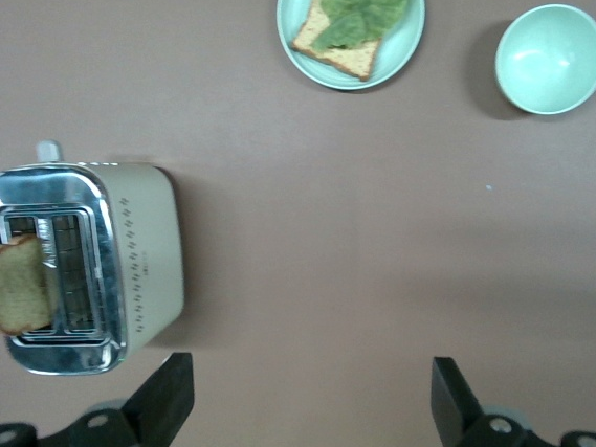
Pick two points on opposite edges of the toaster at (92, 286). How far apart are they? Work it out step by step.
True size ≈ 25.7 cm
Edges: (86, 162), (97, 372)
Size in pixels = √((97 - 86)² + (372 - 162)²) = 210 px
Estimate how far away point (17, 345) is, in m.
0.487
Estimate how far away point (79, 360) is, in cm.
49.4
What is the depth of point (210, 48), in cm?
59.2
